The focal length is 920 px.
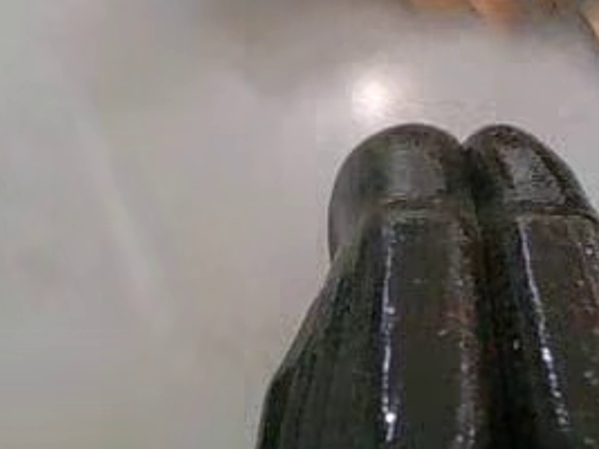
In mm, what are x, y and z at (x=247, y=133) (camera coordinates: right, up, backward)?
(-8, 15, -154)

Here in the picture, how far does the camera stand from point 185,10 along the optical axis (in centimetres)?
19.2

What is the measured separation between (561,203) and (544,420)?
0.086 ft

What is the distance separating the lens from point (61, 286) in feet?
0.459

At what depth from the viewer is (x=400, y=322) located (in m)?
0.062

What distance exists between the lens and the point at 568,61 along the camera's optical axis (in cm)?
14.1

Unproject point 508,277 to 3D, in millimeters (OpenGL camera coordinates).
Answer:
(16, -4, -68)

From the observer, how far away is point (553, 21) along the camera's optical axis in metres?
0.145

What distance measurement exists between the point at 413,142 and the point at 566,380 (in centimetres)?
3.8

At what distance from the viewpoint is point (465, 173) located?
3.54 inches

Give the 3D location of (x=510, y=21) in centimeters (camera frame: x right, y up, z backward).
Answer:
(3.6, 3.5, -15.2)

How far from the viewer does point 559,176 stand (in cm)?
8.9

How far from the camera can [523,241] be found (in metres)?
0.070

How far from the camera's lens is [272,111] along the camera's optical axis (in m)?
0.156
